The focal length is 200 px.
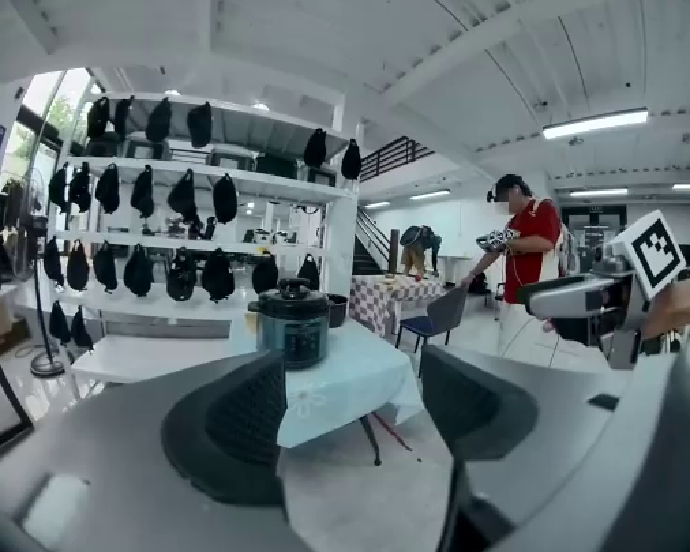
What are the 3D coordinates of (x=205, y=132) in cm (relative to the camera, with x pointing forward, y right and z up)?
(84.3, -78.0, 75.4)

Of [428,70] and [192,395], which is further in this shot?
[428,70]

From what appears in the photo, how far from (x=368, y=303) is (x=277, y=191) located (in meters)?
1.194

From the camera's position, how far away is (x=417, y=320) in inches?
72.86

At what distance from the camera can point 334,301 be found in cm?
117.5

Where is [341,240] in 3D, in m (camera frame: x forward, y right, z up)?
(1.866, -0.032, 0.325)

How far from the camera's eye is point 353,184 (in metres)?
1.345

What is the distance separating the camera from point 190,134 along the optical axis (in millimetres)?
820

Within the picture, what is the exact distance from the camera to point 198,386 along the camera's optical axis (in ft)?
0.179

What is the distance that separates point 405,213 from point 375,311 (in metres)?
4.336

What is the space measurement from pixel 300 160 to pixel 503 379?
1952 mm

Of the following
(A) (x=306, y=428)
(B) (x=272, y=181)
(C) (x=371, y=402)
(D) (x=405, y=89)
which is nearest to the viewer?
(A) (x=306, y=428)

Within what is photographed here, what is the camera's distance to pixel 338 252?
1.405 m

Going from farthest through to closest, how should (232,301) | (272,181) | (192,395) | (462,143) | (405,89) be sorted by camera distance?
(462,143) > (405,89) > (232,301) > (272,181) > (192,395)

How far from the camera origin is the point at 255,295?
1.525 metres

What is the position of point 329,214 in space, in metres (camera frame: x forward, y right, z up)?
(1.815, -0.146, 0.558)

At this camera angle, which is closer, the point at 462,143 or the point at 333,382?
the point at 333,382

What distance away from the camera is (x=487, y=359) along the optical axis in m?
0.063

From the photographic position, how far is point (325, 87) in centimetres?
151.8

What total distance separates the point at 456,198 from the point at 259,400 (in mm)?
5112

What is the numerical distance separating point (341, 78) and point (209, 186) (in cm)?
170.8

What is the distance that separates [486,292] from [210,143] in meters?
4.839

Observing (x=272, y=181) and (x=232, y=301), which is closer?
(x=272, y=181)
